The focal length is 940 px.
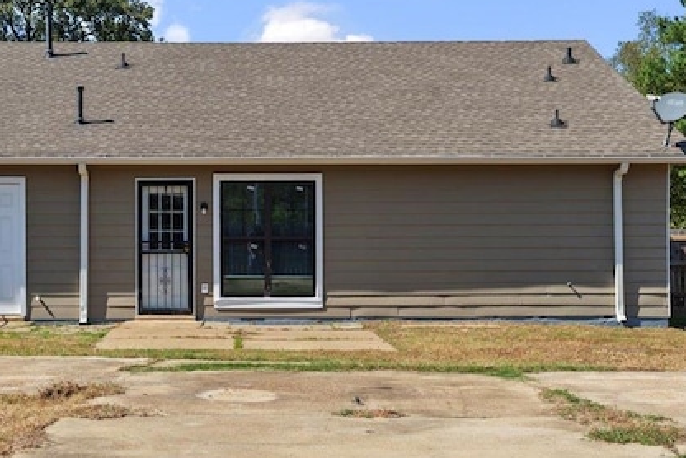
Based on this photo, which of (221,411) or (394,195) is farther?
(394,195)

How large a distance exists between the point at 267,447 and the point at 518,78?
11.9 metres

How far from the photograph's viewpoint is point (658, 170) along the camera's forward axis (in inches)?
542

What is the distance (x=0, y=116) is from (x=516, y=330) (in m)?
8.10

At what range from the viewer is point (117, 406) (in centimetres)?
628

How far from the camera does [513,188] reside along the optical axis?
13.6 meters

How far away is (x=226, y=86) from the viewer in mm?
15342

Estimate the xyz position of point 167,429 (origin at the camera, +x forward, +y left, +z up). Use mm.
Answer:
(5540, 1047, -1196)

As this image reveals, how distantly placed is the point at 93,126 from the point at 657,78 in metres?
21.7

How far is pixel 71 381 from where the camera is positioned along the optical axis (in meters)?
7.43

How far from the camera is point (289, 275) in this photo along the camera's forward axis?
1344cm

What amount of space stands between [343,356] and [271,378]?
1890 mm

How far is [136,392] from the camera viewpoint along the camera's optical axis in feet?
22.8

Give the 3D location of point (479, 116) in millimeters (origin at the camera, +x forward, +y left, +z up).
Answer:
(14327, -2026, 1689)

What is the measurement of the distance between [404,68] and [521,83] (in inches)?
77.7

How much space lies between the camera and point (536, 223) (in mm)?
13642

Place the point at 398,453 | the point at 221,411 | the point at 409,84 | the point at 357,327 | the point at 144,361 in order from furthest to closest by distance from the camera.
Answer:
the point at 409,84 → the point at 357,327 → the point at 144,361 → the point at 221,411 → the point at 398,453

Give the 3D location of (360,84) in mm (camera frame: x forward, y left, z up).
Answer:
(15488, -276, 2354)

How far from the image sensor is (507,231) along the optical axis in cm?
1360

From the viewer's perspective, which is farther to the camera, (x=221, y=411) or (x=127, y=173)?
(x=127, y=173)

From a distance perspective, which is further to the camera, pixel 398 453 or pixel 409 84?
pixel 409 84

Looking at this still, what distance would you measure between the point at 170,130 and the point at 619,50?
125ft

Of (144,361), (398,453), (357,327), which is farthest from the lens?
(357,327)
